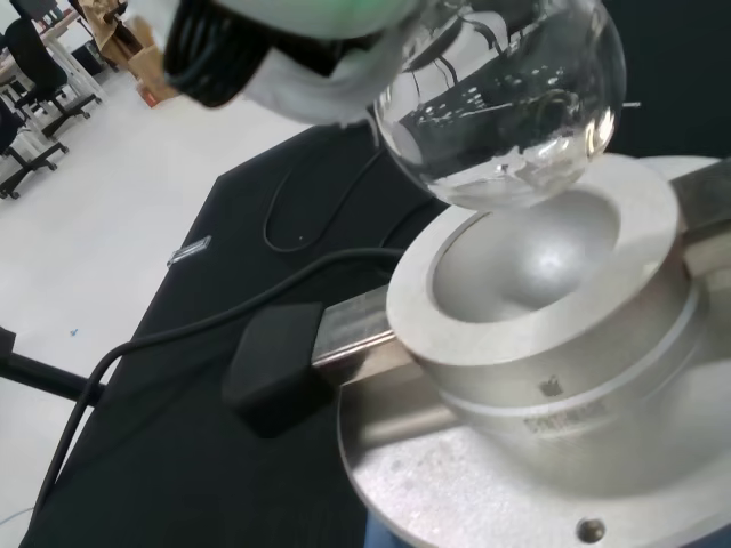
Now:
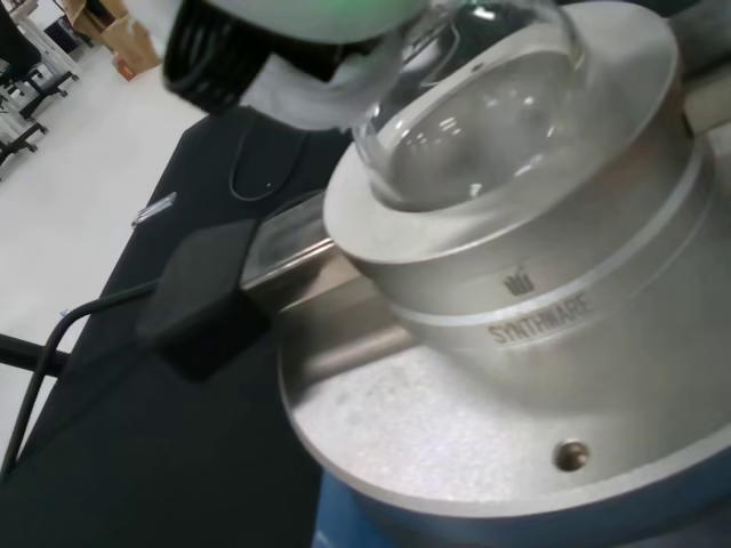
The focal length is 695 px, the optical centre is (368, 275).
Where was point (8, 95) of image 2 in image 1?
[31, 113]
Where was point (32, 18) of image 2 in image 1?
[61, 41]
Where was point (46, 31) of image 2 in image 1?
[73, 54]
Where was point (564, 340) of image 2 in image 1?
[586, 434]
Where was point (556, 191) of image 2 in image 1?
[585, 320]
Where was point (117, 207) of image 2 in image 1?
[133, 230]
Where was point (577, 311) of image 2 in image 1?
[597, 412]
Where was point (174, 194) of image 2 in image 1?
[208, 238]
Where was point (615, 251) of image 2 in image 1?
[629, 367]
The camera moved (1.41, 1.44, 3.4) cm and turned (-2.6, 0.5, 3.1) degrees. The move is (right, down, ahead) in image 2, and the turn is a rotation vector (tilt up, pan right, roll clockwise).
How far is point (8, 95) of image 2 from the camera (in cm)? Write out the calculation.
Same point in image 1: (31, 113)
Lens distortion: small
Without the rotation = (31, 113) rotated by (2.6, -0.5, -3.1) degrees = (10, 98)
Parallax in y = 98 − 95 = 3 px, too small to triangulate
Estimated depth ≈ 601.0 cm
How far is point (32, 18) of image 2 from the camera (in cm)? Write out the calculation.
Same point in image 1: (61, 41)
Lens distortion: small
Without the rotation = (61, 41) rotated by (2.6, -0.5, -3.1) degrees = (35, 22)
Parallax in y = 22 − 18 = 4 px, too small to triangulate
Estimated depth ≈ 603.0 cm
